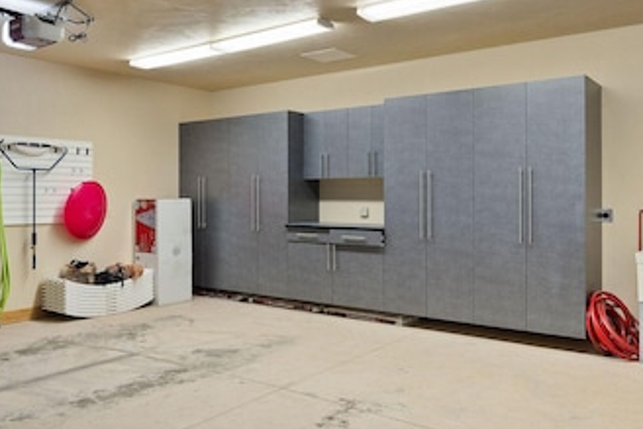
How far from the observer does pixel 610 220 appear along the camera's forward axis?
5276 mm

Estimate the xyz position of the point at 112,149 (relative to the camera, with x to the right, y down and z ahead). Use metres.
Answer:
(-2.49, -0.77, 6.78)

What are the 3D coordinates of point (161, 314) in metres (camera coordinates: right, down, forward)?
(-1.73, 1.07, 6.23)

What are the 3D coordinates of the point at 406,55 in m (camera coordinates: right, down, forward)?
(0.88, -1.67, 6.14)

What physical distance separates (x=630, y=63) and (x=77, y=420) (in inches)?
199

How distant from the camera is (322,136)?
6705 mm

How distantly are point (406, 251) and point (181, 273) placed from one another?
9.30 ft

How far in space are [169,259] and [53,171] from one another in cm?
165

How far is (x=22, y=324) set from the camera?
5815mm

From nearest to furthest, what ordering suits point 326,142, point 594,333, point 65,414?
point 65,414, point 594,333, point 326,142

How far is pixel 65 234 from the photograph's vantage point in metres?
6.32

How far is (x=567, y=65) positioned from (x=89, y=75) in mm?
5024

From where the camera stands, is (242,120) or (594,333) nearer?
(594,333)

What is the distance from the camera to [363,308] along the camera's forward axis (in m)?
6.17

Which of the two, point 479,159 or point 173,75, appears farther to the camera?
point 173,75

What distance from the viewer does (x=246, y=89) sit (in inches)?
305

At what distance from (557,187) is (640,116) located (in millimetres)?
952

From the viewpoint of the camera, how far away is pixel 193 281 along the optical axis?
7576 mm

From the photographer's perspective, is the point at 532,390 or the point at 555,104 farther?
the point at 555,104

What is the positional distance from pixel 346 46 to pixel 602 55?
228 centimetres

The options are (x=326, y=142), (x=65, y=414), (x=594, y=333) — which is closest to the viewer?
(x=65, y=414)

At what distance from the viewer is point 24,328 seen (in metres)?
5.63

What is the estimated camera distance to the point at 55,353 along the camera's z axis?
15.3ft
